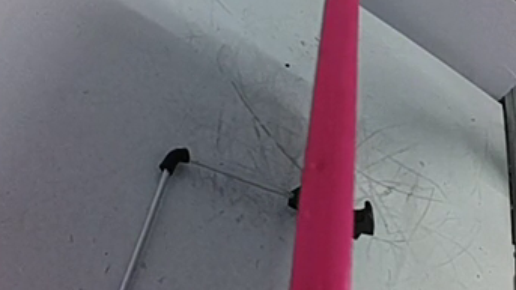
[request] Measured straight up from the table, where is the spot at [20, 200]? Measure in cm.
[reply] 0.0 cm
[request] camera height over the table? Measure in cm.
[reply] 30.3 cm
